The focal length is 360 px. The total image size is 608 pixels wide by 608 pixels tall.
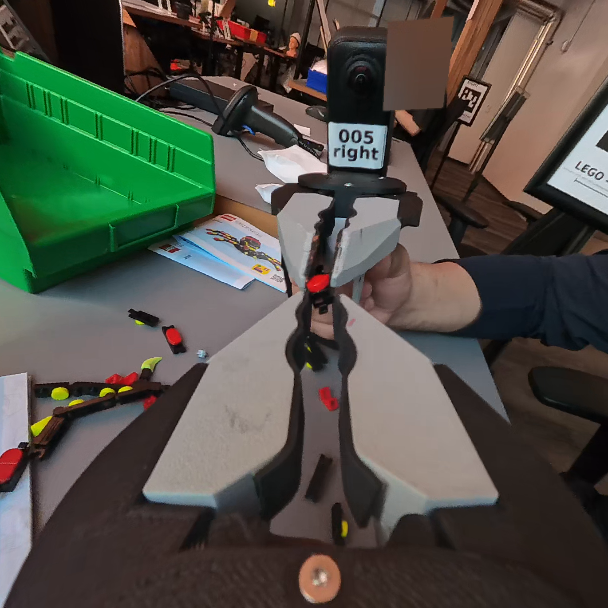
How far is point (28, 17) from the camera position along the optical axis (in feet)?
1.916

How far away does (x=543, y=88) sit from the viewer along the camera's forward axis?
4.987m

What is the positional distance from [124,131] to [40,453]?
350mm

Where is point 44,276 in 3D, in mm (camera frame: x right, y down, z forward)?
(-185, -18, 272)

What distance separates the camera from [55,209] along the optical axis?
1.233 ft

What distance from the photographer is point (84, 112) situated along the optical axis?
420mm

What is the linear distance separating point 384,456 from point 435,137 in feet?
9.100

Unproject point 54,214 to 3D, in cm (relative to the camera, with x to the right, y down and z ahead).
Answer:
(-23.9, -8.4, 36.9)

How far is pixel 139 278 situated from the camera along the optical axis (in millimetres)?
324

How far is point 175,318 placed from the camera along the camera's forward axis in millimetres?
295

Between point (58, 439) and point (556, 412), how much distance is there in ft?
6.277

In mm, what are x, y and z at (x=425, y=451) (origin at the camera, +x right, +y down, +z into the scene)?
(25, 30, 69)

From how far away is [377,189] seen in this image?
8.83 inches

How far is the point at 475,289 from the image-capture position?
353mm

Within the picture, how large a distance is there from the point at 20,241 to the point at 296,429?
0.801ft

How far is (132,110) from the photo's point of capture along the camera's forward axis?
1.311 feet
